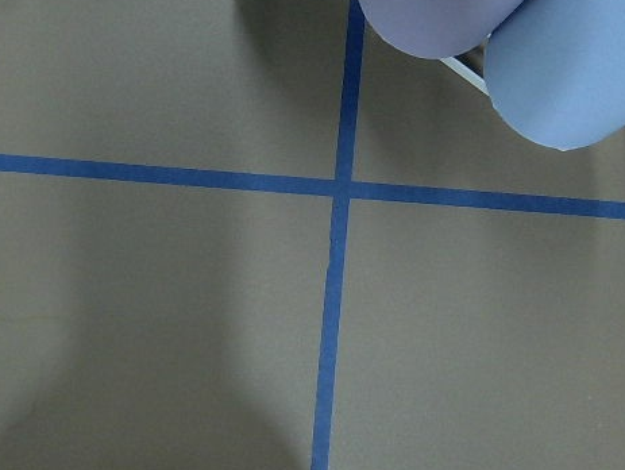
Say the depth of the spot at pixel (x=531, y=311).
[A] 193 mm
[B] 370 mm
[B]
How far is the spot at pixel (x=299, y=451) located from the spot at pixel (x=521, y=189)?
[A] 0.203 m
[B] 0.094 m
[A]
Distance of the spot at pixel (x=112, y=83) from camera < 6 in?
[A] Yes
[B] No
[B]
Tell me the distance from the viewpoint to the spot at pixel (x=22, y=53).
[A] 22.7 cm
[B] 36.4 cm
[B]
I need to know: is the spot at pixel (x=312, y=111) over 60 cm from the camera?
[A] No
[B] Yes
[A]
